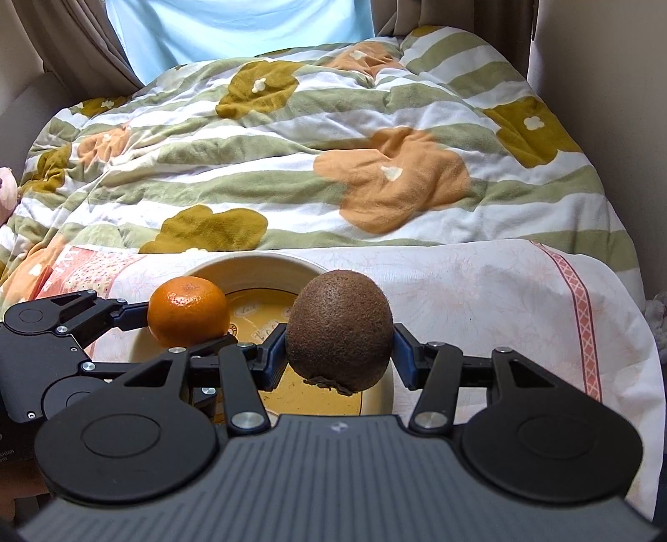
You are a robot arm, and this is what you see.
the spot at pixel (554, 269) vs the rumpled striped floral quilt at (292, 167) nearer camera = the spot at pixel (554, 269)
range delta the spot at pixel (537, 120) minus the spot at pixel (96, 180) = -16.2 centimetres
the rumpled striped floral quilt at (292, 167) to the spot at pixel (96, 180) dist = 66.3 centimetres
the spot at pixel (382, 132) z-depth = 60.0 centimetres
